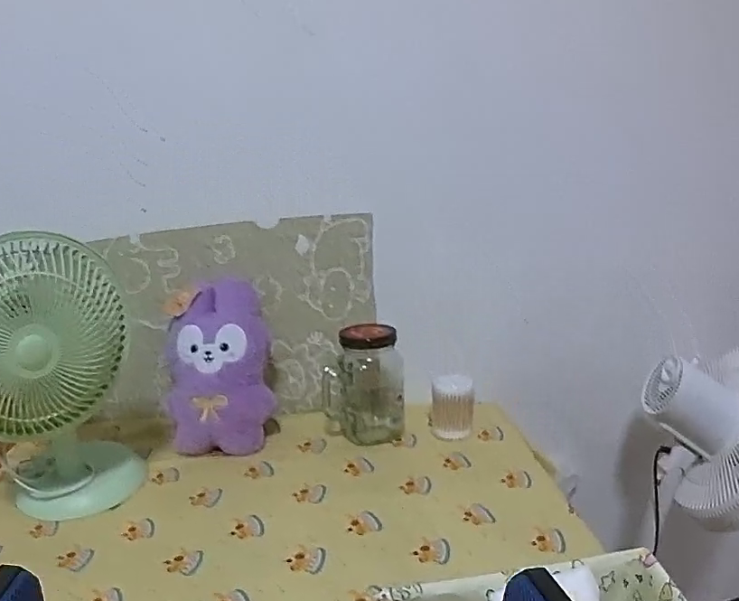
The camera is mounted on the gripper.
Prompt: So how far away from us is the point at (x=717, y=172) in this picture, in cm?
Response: 81.6

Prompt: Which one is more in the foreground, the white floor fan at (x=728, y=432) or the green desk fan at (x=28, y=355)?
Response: green desk fan

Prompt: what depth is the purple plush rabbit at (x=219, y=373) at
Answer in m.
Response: 0.662

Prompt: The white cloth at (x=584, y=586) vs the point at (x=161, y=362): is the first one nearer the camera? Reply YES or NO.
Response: YES

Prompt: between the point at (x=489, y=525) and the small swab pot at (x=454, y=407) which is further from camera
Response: small swab pot at (x=454, y=407)

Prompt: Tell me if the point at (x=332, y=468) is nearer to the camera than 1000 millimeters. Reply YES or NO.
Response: YES

